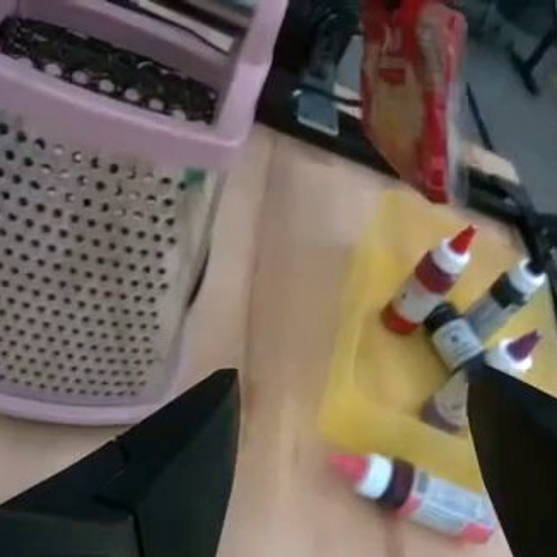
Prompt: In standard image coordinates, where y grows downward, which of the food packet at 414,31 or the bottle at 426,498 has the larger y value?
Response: the bottle

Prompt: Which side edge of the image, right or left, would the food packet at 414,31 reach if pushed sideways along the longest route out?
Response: left

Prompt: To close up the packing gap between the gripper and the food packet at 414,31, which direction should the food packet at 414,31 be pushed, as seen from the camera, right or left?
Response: left

